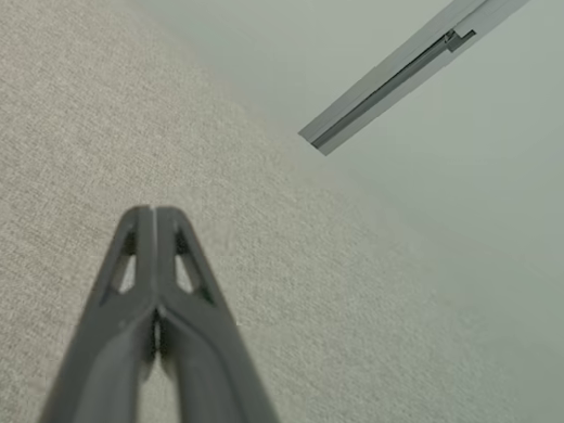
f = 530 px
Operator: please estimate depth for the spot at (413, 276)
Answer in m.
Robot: It's about 0.437 meters away.
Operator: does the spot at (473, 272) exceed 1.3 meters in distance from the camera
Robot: no
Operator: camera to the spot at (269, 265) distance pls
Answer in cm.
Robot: It's roughly 28.9 centimeters from the lens.
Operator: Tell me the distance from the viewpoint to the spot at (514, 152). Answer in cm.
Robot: Roughly 84.5 centimeters.
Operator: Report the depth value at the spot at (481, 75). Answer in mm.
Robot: 771 millimeters.
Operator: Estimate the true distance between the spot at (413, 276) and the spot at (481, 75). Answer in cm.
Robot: It comes to 43.9 centimeters.
